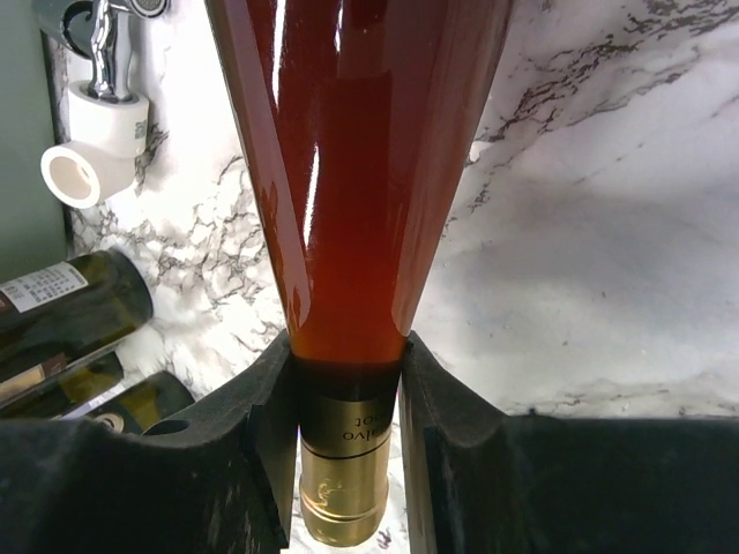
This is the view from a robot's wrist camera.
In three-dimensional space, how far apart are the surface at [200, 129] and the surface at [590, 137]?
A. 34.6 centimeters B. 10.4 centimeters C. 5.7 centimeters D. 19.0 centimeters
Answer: D
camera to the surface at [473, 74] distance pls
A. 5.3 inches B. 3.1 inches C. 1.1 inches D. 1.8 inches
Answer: B
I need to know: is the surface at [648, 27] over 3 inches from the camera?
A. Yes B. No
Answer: A
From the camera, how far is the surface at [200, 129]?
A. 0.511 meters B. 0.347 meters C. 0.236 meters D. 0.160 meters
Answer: C
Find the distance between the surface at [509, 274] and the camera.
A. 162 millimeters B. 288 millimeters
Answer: A
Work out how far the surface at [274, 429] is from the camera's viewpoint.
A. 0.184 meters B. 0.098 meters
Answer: B
